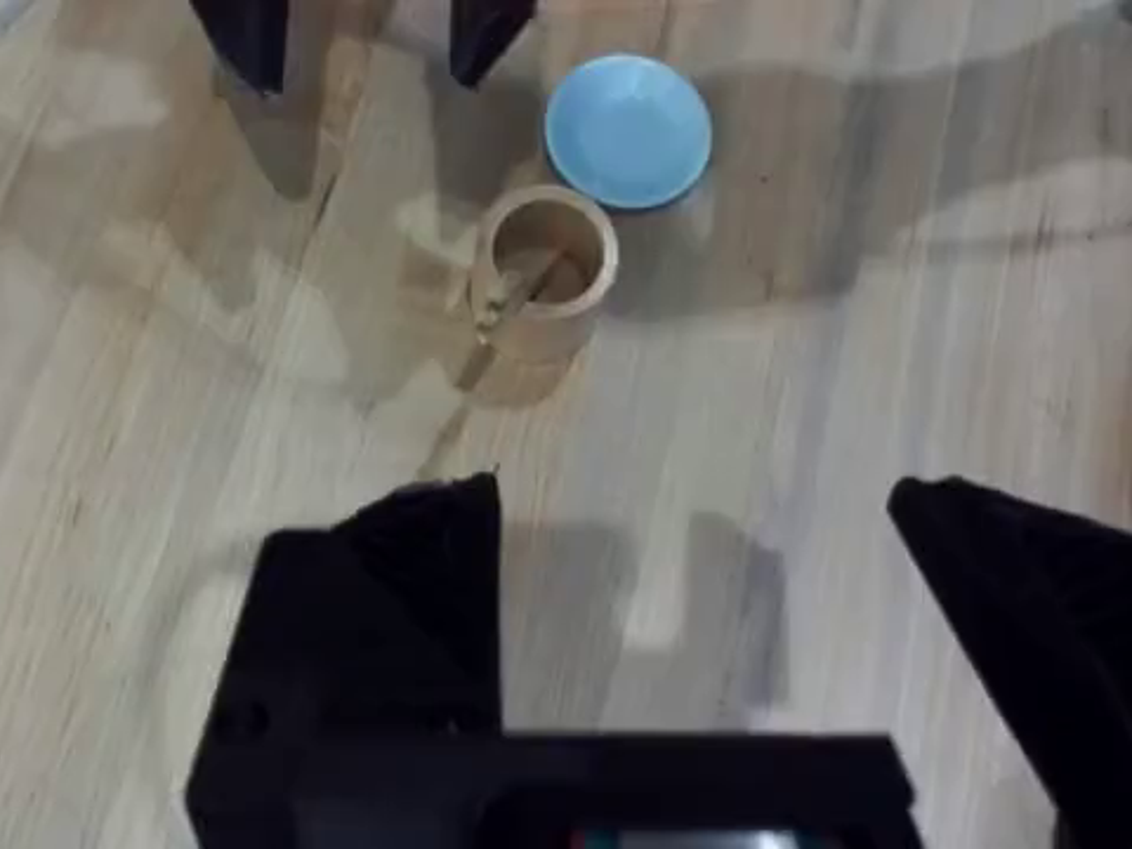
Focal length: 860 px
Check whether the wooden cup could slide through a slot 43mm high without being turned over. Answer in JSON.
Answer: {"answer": false}
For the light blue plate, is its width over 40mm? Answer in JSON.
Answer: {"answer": true}
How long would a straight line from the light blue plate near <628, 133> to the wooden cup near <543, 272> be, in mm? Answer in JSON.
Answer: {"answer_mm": 86}
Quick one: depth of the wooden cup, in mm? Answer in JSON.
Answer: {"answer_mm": 385}
